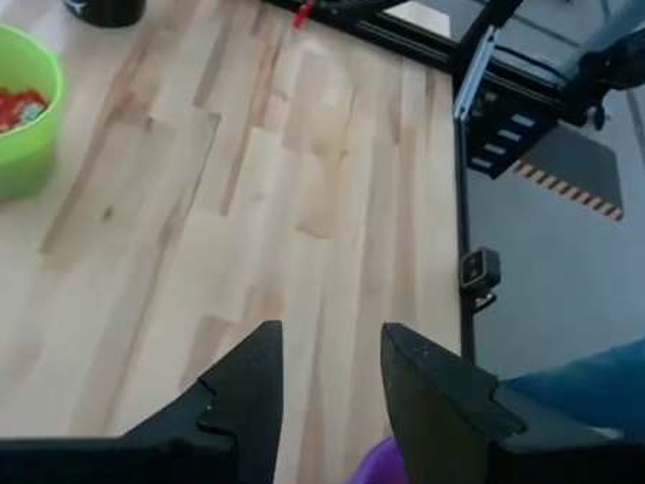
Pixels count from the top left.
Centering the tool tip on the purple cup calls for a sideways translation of 6 centimetres to the right.
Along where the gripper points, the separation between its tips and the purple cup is 19 centimetres.
